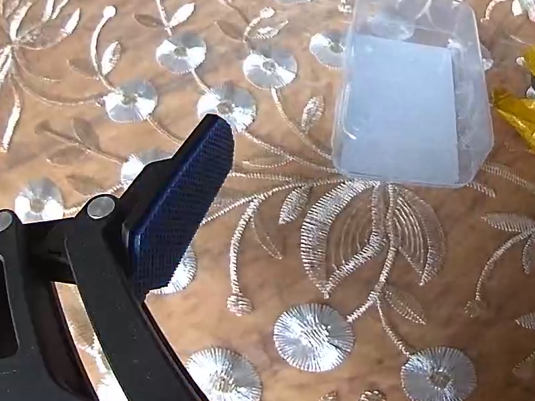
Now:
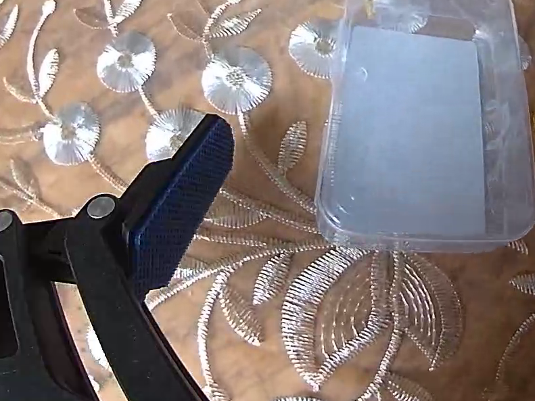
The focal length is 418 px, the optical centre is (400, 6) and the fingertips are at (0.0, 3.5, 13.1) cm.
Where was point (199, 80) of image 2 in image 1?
[241, 66]
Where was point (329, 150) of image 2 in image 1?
[340, 117]
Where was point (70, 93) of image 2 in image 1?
[130, 73]
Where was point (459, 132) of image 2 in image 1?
[438, 109]
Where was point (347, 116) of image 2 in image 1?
[354, 94]
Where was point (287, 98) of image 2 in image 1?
[309, 81]
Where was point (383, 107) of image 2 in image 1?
[381, 89]
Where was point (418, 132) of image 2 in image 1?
[407, 108]
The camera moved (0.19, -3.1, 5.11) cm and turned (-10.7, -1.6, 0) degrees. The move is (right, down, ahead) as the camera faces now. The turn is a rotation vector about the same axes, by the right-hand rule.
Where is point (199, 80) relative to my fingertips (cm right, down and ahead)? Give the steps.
In image 1: (241, 66)
Lens distortion: noticeable, but triangulation still works here
With the camera's turn undone = (241, 66) rotated by (10.7, 1.6, 0) degrees = (256, -13)
Parallax in y = -13 − 80 = -93 px
Pixels from centre = -13 − 6 = -19 px
Depth = (focal length × move down − pixels from centre × move ahead) ÷ parallax = (418 × (-3.1) − (-19) × 5.11) ÷ (-93) = (-1295.8 − (-97.09)) ÷ (-93) = -1198.71 ÷ (-93) = 12.9 cm
Right of the camera ≈ -6.8 cm
Down from the camera ≈ 2.5 cm
Offset = (right, down, depth) − fingertips = (-6.8, 2.5, 12.9) − (0.0, 3.5, 13.1) = (-6.8, -1.0, -0.2) cm
Between the fingers? no
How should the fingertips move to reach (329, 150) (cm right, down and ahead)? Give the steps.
In image 1: (340, 117)
Lens distortion: small
With the camera's turn undone = (340, 117) rotated by (10.7, 1.6, 0) degrees = (354, 36)
Parallax in y = 36 − 150 = -114 px
Pixels from centre = 36 − 6 = 30 px
Depth = (focal length × move down − pixels from centre × move ahead) ÷ parallax = (418 × (-3.1) − 30 × 5.11) ÷ (-114) = (-1295.8 − 153.3) ÷ (-114) = -1449.1 ÷ (-114) = 12.7 cm
Right of the camera ≈ -2.3 cm
Down from the camera ≈ 4.6 cm
Offset = (right, down, depth) − fingertips = (-2.3, 4.6, 12.7) − (0.0, 3.5, 13.1) = (-2.3, 1.1, -0.4) cm
Between the fingers? maybe
